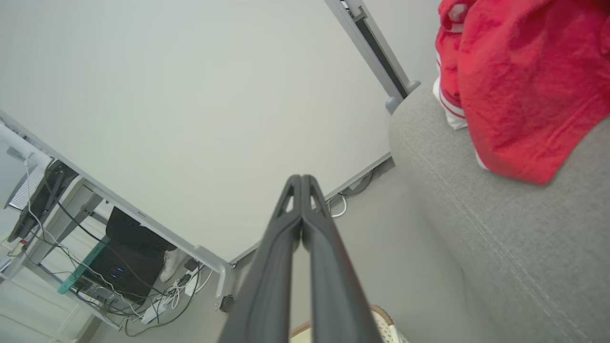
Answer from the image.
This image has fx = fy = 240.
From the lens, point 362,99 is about 0.721 metres away.
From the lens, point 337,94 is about 0.710 metres away.
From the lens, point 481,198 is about 0.218 metres away.
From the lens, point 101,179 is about 0.824 metres away.
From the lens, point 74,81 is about 0.654 metres away.
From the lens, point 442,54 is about 0.271 metres away.
